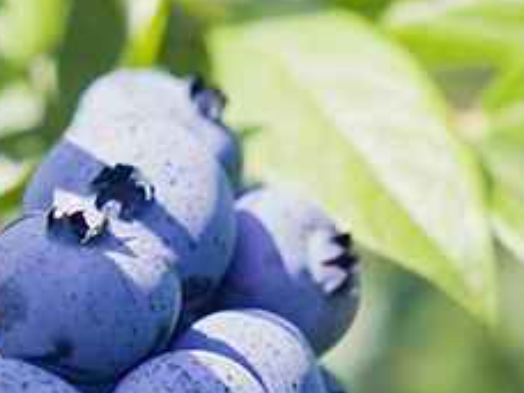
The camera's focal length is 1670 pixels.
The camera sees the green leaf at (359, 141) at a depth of 14.5cm.
